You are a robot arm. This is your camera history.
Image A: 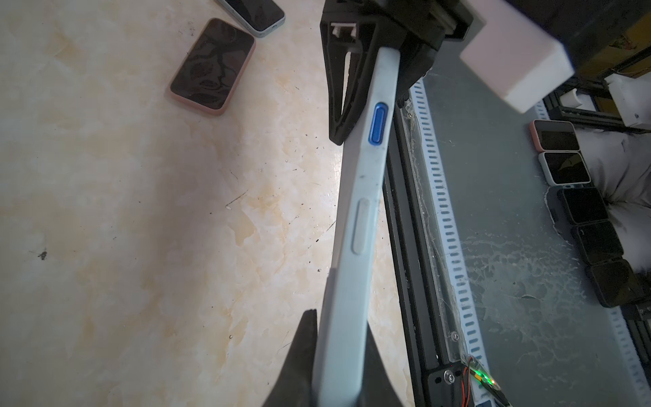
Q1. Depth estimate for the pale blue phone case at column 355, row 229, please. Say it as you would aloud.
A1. Seven centimetres.

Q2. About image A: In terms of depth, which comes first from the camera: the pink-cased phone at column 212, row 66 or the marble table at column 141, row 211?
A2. The marble table.

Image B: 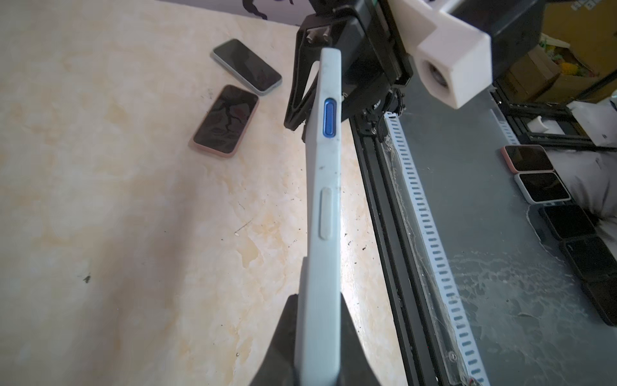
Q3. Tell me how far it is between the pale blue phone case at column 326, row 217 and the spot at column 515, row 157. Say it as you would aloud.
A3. Seventy centimetres.

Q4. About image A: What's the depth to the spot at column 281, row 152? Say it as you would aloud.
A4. Thirty-four centimetres.

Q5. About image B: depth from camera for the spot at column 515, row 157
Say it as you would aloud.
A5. Fifty-four centimetres.

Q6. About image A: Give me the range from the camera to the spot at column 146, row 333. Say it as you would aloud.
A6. Twenty-four centimetres.

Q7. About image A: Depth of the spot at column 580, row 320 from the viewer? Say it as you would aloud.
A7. Forty-two centimetres.

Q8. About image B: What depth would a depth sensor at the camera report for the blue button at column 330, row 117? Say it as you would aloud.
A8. Eight centimetres.

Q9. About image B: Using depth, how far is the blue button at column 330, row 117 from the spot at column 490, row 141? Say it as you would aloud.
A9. Sixty-seven centimetres.

